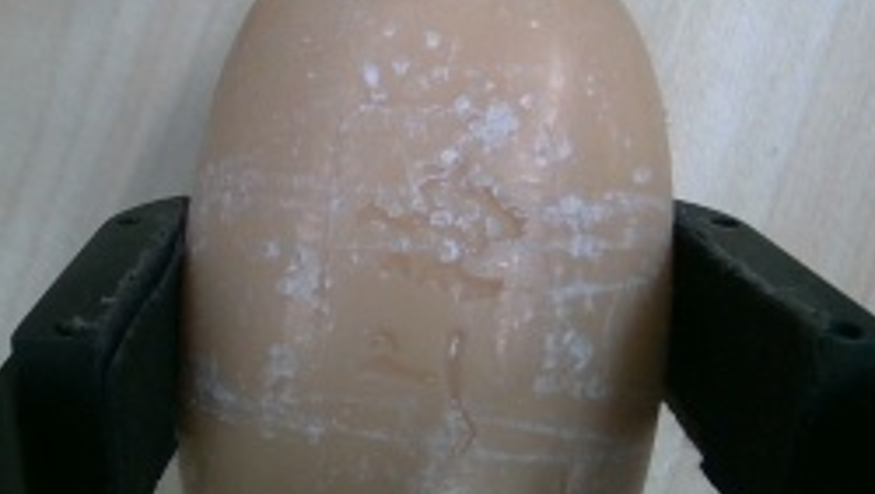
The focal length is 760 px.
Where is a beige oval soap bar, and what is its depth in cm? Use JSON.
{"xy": [428, 264], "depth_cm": 7.2}
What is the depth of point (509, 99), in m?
0.07
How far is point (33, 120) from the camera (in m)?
0.13
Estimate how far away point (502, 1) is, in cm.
7.8
